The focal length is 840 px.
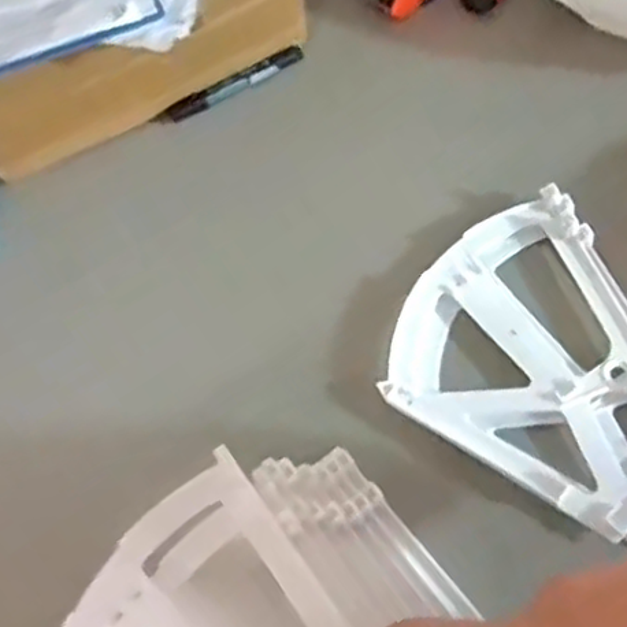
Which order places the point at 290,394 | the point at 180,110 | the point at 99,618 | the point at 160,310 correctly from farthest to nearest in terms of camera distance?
the point at 180,110 > the point at 160,310 > the point at 290,394 > the point at 99,618

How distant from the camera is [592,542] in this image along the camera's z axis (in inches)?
21.07

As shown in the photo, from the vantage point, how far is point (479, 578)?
21.17 inches

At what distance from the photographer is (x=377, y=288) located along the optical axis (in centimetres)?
67.5

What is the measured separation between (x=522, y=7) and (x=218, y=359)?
1.462 feet

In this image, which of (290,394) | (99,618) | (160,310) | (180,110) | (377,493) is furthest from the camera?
(180,110)

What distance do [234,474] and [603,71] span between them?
1.701ft

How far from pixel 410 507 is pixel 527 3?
1.665 feet

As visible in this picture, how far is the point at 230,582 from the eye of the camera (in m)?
0.520

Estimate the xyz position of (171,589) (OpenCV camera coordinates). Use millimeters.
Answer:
(-84, 169, 521)

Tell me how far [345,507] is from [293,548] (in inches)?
2.04

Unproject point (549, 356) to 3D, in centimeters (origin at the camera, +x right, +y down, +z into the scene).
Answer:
(17.7, 3.3, 61.2)

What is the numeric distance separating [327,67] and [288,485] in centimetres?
45.0

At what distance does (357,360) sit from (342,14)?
371mm

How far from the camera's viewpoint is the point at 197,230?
0.779 metres

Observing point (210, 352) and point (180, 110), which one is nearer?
point (210, 352)

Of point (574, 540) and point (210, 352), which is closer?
point (574, 540)

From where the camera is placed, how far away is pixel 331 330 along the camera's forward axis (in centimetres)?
66.4

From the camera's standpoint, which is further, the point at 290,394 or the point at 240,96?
the point at 240,96

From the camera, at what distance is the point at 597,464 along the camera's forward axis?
560mm

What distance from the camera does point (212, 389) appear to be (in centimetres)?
66.3

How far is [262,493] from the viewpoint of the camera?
53.7cm

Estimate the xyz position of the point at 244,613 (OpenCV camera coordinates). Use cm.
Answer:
(-4.0, 18.1, 50.8)
